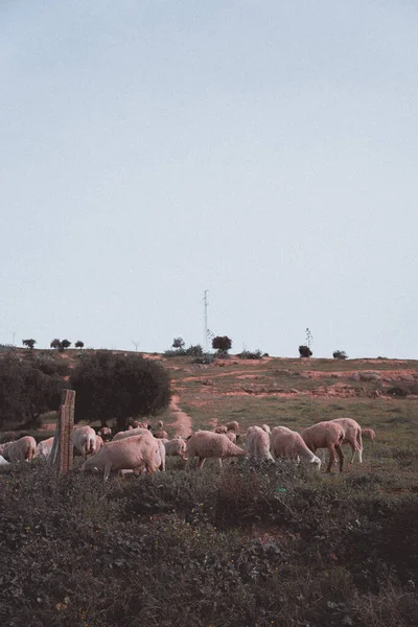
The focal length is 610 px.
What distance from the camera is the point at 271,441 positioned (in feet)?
63.2

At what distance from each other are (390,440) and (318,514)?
13.5 m

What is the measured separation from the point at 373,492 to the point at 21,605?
22.9 ft

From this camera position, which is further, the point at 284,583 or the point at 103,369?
the point at 103,369

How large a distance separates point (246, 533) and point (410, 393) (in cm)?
4043

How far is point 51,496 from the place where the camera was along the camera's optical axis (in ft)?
41.3

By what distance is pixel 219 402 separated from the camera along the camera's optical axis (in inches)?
1721

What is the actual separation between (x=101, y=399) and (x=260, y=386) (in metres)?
21.0

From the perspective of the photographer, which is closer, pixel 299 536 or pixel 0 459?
pixel 299 536

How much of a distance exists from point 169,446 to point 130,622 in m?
11.8

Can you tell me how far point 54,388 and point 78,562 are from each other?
103ft

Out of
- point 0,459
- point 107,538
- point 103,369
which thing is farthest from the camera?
point 103,369

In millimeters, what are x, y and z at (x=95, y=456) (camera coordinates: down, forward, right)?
(3577, 15219, -2843)

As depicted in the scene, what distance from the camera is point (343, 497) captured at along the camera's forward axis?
12148 mm

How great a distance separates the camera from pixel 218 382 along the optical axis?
189 feet

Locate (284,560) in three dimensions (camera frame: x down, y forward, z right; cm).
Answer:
(434, 1066, 133)

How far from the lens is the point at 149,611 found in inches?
363

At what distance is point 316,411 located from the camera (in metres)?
35.6

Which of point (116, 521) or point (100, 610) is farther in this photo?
point (116, 521)

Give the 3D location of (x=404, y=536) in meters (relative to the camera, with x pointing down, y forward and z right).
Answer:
(3.96, 10.78, 3.48)

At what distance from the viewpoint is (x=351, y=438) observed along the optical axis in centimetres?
1891

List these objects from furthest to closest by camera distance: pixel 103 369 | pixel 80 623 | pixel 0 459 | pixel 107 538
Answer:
pixel 103 369
pixel 0 459
pixel 107 538
pixel 80 623

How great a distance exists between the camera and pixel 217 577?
9945 mm
